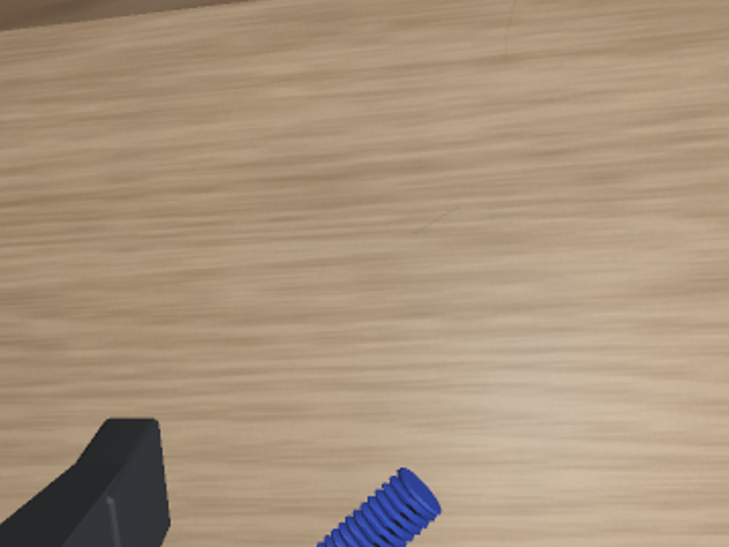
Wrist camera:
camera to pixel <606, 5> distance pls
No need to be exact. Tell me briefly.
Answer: Depth: 176mm.
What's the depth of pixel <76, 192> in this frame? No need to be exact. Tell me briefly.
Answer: Looks like 202mm.
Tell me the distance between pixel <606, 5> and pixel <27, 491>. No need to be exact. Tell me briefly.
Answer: Just about 163mm.
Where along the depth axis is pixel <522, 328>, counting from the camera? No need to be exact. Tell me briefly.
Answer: About 172mm.
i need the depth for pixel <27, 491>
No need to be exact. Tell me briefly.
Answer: That's 196mm.
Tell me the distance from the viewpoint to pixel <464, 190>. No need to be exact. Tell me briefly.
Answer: About 179mm from the camera.
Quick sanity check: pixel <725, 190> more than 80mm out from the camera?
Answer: Yes.
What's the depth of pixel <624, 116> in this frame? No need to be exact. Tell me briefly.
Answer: 172mm, roughly.
